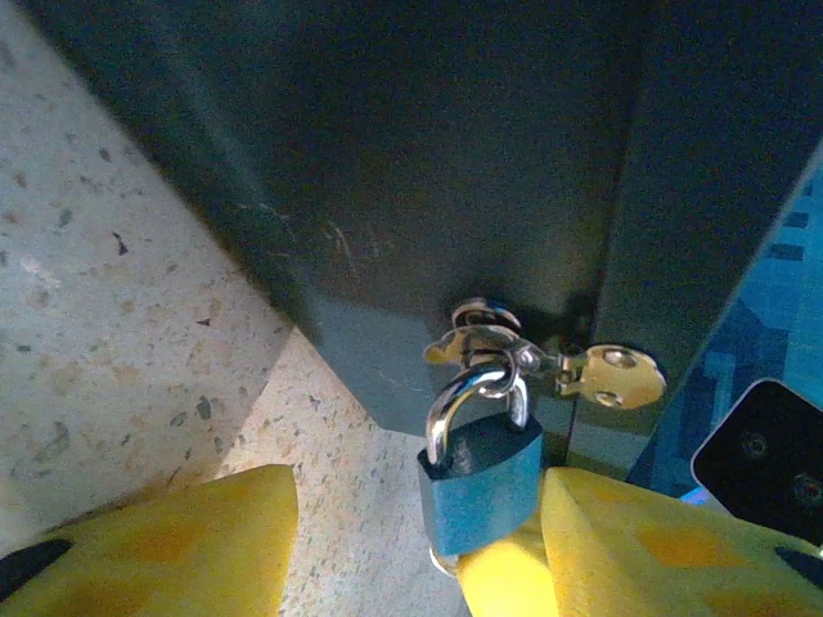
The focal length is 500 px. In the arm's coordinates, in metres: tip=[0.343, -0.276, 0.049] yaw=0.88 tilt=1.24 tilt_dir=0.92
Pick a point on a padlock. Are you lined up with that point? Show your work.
Padlock: pixel (479, 469)
Spot straight below the gripper: (248, 446)
Offset right in the image ≈ 0.001 m
Offset up in the image ≈ 0.007 m (measured in the arm's xy plane; from this camera angle, the point appears below the landing spot)
Image right, in the arm's axes = (cos(yaw), sin(yaw)) = (cos(0.88), sin(0.88)) = (0.637, 0.771)
Image up, in the arm's axes = (-sin(yaw), cos(yaw)) = (-0.771, 0.637)
Move = offset right × image right + offset up × image up = 0.001 × (0.637, 0.771) + 0.007 × (-0.771, 0.637) = (-0.005, 0.005) m
New position = tip + move = (0.343, -0.276) + (-0.005, 0.005) = (0.338, -0.271) m
Length of the move = √((-0.005)² + 0.005²) = 0.007 m
Lined up (within 0.02 m)? 0.007 < 0.02, so yes
